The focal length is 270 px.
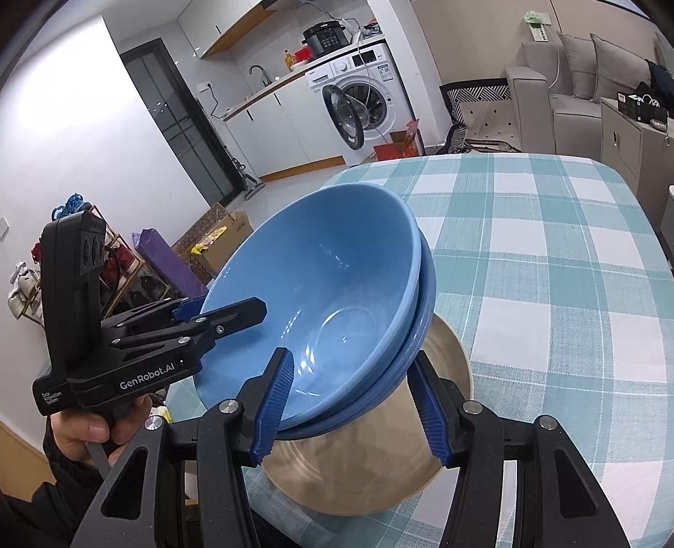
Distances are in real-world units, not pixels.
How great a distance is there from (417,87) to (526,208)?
4.718 feet

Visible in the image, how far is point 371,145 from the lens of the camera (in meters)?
1.704

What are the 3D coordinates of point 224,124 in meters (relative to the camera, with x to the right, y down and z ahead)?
(-1.168, -1.545, 2.264)

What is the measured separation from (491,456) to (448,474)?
5.91 inches

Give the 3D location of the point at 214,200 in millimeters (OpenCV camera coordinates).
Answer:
(-1235, -749, 2423)

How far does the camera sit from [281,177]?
2.583 m

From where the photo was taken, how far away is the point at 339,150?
77.48 inches

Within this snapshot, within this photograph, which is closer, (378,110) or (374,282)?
(374,282)

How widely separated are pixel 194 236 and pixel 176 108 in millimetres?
1511

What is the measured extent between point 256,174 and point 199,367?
2946 mm

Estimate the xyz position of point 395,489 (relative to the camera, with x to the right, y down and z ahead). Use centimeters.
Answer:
(4.0, 15.3, 14.2)

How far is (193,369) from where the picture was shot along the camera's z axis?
0.120m

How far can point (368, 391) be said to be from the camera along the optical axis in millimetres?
94

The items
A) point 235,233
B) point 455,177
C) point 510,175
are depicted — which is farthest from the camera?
point 235,233

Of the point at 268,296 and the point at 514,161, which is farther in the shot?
the point at 514,161

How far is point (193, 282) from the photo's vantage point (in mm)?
1383

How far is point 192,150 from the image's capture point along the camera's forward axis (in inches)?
83.67

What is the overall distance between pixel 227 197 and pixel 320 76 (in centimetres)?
157.0

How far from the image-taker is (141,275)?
4.257 ft

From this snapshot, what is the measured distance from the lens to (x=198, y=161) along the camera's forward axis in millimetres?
2207

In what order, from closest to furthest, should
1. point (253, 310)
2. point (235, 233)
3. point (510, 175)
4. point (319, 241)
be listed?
point (253, 310)
point (319, 241)
point (510, 175)
point (235, 233)

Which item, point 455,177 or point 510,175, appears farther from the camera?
point 455,177
